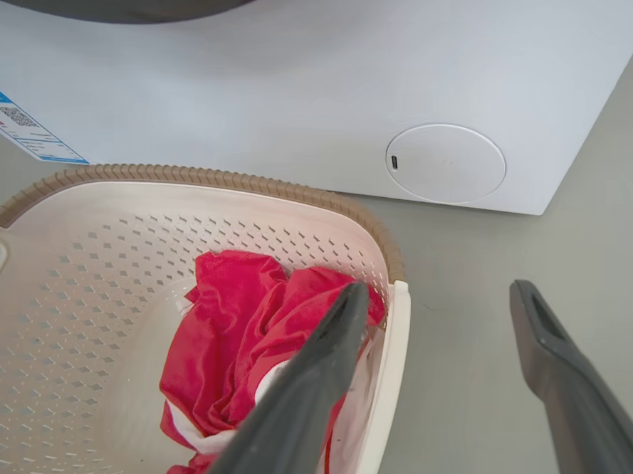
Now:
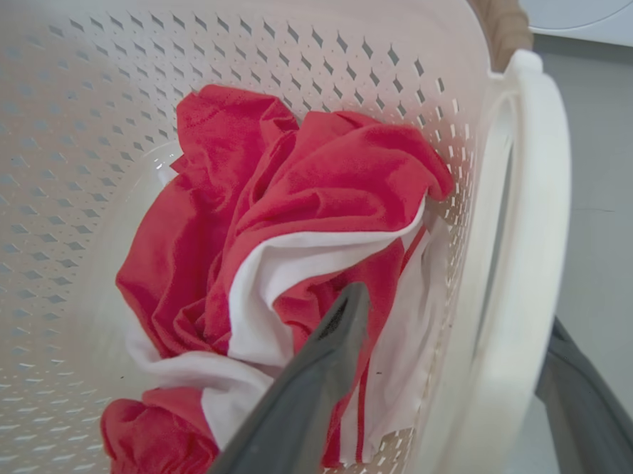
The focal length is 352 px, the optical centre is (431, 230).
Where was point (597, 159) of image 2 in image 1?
[482, 273]
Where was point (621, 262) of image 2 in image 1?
[504, 343]
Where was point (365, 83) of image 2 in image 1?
[328, 252]
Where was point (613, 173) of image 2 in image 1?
[494, 282]
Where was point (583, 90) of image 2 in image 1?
[470, 229]
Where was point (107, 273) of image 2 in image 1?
[131, 382]
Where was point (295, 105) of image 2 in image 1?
[283, 261]
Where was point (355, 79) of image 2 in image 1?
[322, 250]
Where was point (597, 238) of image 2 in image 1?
[486, 328]
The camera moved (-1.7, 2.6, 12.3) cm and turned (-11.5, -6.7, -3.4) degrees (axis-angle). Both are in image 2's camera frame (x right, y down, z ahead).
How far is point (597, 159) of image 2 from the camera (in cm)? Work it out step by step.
Match in image 1: (482, 273)
Lens distortion: small
With the camera's turn undone = (482, 273) rotated by (11.5, 6.7, 3.4) degrees = (524, 206)
Parallax in x = 524 − 597 = -73 px
Pixels from centre = 524 − 431 = 93 px
Depth = (focal length × move right − pixels from centre × move ahead) ÷ parallax = (352 × (-1.7) − 93 × 12.3) ÷ (-73) = (-598.4 − 1143.9) ÷ (-73) = -1742.3 ÷ (-73) = 23.9 cm
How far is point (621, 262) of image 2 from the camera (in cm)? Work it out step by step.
Match in image 1: (504, 343)
Lens distortion: small
With the camera's turn undone = (504, 343) rotated by (11.5, 6.7, 3.4) degrees = (539, 276)
Parallax in x = 539 − 621 = -82 px
Pixels from centre = 539 − 431 = 108 px
Depth = (focal length × move right − pixels from centre × move ahead) ÷ parallax = (352 × (-1.7) − 108 × 12.3) ÷ (-82) = (-598.4 − 1328.4) ÷ (-82) = -1926.8 ÷ (-82) = 23.5 cm
